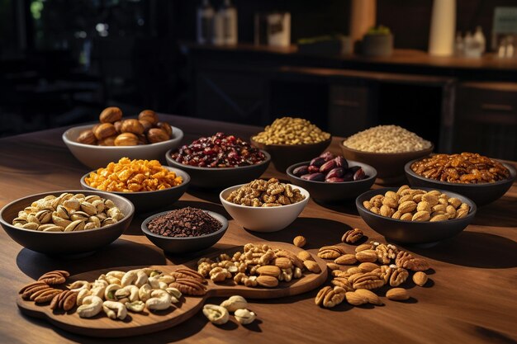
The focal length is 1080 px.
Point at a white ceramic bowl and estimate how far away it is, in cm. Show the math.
Pixel: (115, 152)
Endpoints: (68, 148), (178, 146)
Size in the image = √((178 - 68)² + (148 - 146)²) = 110 px
Actual size ≈ 17.7 cm
Distance from the camera = focal length × actual size / size in the image = 1080 × 17.7 / 110 = 173.8 cm
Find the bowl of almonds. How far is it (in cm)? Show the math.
Pixel: (415, 214)
Endpoints: (358, 210), (473, 217)
Size in the image = √((473 - 358)² + (217 - 210)²) = 115 px
Actual size ≈ 15.0 cm
Distance from the camera = focal length × actual size / size in the image = 1080 × 15.0 / 115 = 140.9 cm
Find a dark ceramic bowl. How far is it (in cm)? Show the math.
Pixel: (414, 227)
Endpoints: (361, 216), (467, 225)
Size in the image = √((467 - 361)² + (225 - 216)²) = 106 px
Actual size ≈ 13.5 cm
Distance from the camera = focal length × actual size / size in the image = 1080 × 13.5 / 106 = 137.5 cm
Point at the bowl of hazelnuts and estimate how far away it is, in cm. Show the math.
Pixel: (121, 138)
Endpoints: (64, 143), (182, 133)
Size in the image = √((182 - 64)² + (143 - 133)²) = 118 px
Actual size ≈ 19.3 cm
Distance from the camera = focal length × actual size / size in the image = 1080 × 19.3 / 118 = 176.6 cm
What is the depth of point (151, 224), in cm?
139.2
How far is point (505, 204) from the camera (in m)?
1.571
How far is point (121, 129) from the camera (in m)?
1.765
